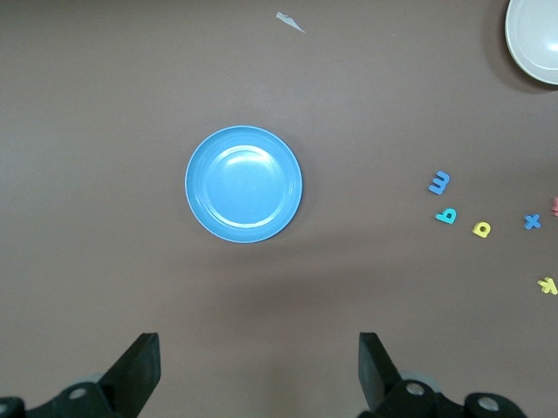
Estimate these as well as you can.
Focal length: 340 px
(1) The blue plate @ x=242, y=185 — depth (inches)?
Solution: 23.1
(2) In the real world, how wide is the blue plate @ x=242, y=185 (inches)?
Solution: 7.8
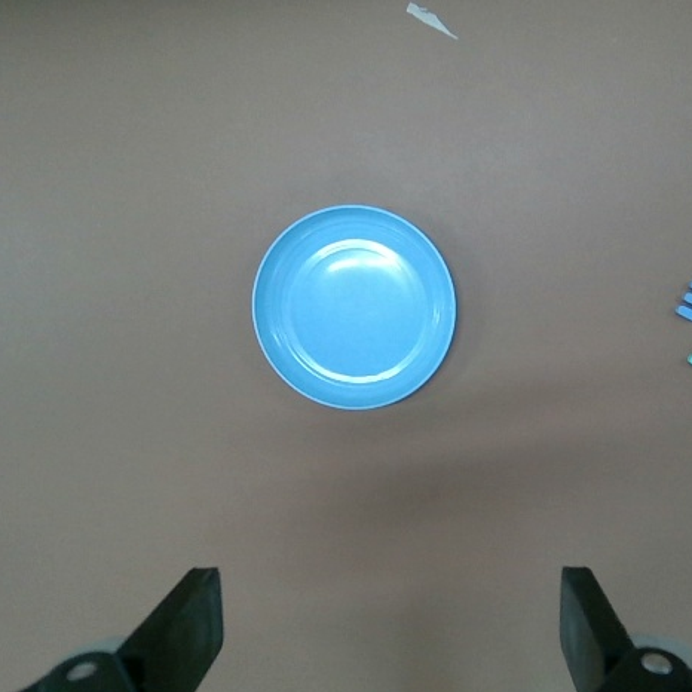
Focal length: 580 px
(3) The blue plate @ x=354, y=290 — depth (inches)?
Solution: 22.5
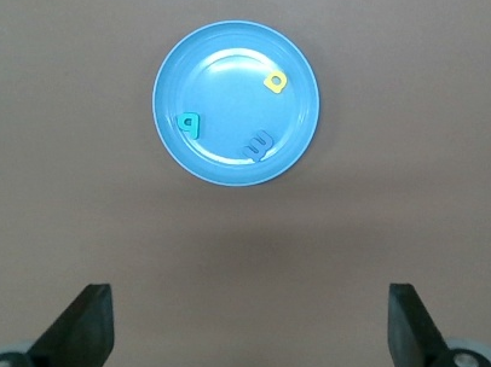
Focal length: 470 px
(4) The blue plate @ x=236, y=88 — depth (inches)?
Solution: 22.6
